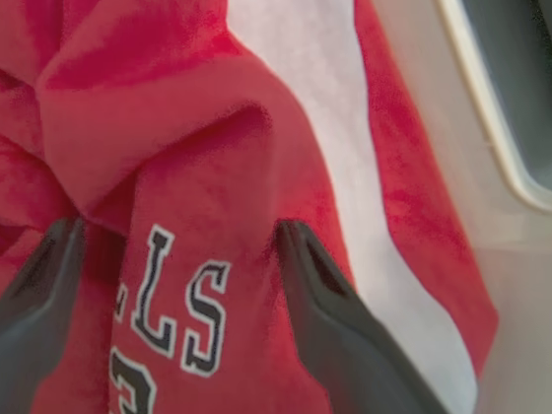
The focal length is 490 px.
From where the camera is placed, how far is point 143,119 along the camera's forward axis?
0.315 feet

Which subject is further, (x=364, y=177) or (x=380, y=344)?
(x=364, y=177)

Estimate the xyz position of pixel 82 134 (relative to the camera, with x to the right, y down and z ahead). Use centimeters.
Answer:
(-3.9, -1.5, 9.4)

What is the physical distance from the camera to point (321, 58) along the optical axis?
0.451ft

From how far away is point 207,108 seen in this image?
0.097 metres

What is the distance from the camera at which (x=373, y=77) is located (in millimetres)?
144

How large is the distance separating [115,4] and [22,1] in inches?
0.84

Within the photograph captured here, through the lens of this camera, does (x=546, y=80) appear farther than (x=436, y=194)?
Yes

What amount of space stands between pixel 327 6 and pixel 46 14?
7.4 cm

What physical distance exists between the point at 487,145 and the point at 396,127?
2.3cm

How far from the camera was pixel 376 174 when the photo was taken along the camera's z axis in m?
0.149

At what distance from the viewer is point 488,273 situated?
0.155m

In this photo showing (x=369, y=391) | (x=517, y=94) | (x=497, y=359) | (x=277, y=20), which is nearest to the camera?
(x=369, y=391)

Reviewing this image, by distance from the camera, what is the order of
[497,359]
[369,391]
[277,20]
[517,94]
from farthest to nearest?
[517,94], [497,359], [277,20], [369,391]

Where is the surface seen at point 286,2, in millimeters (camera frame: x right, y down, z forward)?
(3, -55, 132)

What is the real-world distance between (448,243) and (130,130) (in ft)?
0.332

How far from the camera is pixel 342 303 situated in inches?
3.41

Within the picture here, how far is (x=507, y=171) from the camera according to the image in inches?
5.57

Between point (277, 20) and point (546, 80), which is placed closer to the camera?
point (277, 20)

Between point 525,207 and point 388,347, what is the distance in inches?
3.29

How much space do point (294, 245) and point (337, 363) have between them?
0.084ft

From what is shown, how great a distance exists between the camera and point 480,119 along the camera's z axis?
139 millimetres

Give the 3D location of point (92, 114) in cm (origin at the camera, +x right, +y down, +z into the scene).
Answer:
(-3.7, -1.9, 9.5)
